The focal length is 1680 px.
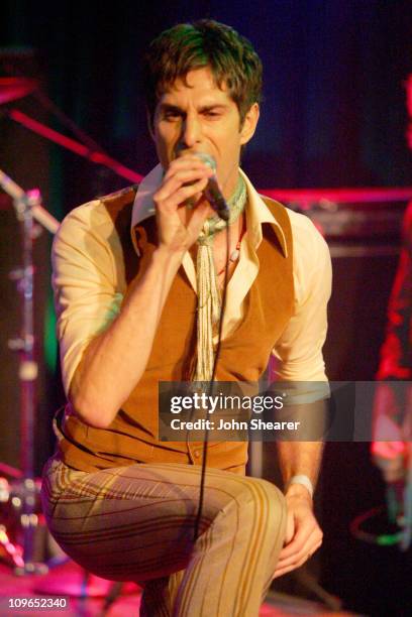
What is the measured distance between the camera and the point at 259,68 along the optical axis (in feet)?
13.5

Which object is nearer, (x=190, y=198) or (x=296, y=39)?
(x=190, y=198)

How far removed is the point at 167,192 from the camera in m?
3.42

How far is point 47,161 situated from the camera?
21.0 ft

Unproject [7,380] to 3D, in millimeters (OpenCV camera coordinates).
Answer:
(-785, 286, 6645)

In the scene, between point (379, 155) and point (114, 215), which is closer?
point (114, 215)

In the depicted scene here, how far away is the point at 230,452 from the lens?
13.5 ft

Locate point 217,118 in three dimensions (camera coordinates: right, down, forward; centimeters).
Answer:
(3, -44, 389)

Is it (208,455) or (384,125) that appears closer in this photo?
(208,455)

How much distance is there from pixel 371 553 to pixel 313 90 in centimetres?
173

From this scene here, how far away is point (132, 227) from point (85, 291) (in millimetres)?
247

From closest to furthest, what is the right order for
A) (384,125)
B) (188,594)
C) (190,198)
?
1. (188,594)
2. (190,198)
3. (384,125)

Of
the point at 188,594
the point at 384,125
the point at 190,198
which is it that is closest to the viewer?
the point at 188,594

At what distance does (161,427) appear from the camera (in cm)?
396

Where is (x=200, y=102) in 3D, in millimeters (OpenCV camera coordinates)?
(-13, -470, 3820)

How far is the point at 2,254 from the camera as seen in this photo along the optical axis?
21.4 feet

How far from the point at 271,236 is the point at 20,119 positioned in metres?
2.41

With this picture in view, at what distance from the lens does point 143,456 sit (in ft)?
12.7

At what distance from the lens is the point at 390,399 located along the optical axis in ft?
19.9

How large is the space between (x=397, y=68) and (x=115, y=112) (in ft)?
3.46

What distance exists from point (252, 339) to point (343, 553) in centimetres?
237

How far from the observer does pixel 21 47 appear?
20.7ft

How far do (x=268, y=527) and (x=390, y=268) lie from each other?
10.6 ft
